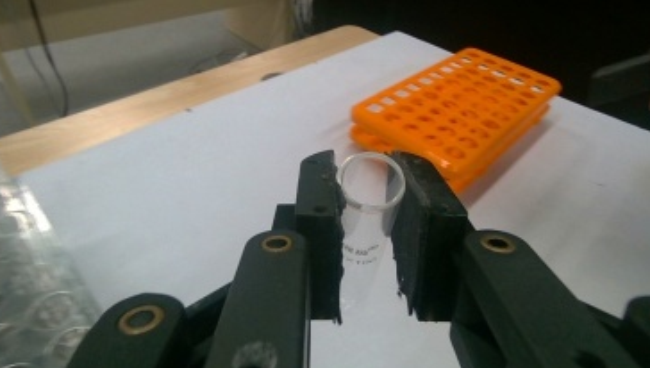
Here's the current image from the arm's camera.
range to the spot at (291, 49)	61.6 centimeters
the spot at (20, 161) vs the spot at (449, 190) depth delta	29.0 centimeters
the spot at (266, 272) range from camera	6.6 centimeters
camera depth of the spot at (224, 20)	223.9 centimeters
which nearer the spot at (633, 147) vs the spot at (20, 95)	the spot at (633, 147)
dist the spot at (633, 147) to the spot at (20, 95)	169.6 centimeters
